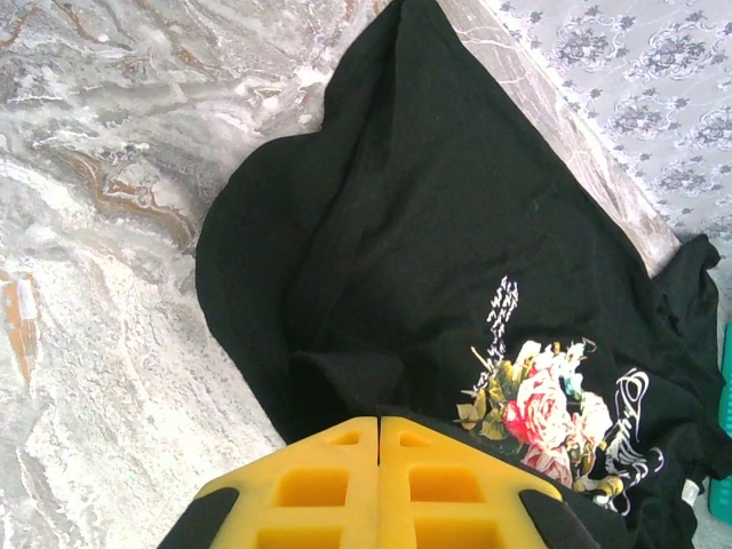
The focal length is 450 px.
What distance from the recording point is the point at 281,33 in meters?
0.313

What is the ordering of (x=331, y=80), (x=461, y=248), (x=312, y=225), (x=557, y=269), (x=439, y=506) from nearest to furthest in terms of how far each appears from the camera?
(x=439, y=506), (x=312, y=225), (x=331, y=80), (x=461, y=248), (x=557, y=269)

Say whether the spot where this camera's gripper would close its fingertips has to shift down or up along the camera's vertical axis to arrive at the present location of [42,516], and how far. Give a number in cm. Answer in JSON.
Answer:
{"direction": "down", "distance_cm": 7.9}

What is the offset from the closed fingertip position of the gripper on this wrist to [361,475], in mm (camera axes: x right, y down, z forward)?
(-3, -5, -26)

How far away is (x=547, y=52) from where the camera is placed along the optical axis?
0.490 m

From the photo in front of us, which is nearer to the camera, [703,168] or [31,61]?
[31,61]

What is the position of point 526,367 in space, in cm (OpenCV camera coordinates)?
(14.0, 8.3, 40.4)

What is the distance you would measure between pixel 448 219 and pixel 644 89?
0.990 feet

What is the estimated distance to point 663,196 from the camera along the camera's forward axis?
0.599m

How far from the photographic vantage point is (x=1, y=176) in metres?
0.217

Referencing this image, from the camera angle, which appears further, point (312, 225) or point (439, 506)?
point (312, 225)

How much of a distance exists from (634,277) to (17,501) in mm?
564

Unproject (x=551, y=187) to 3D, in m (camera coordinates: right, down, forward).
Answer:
(0.186, -0.091, 0.462)

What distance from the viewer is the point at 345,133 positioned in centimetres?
32.2

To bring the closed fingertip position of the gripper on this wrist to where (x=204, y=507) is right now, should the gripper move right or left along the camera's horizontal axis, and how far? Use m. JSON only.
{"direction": "left", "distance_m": 0.024}

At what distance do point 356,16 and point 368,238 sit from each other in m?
0.180

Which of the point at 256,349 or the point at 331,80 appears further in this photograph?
the point at 331,80

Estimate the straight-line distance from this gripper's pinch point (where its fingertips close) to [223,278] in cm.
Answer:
19.0

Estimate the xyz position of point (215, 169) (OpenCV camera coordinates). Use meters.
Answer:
(-0.096, -0.065, 0.276)

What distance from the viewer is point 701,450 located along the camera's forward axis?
1.786 feet

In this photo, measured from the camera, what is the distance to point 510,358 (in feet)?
1.293

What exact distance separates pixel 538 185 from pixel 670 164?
23.4 centimetres

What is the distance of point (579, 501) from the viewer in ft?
1.263

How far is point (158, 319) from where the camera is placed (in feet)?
0.813

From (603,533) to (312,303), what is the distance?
35.0 cm

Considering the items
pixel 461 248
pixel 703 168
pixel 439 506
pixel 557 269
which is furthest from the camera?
pixel 703 168

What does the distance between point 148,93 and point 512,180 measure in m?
0.317
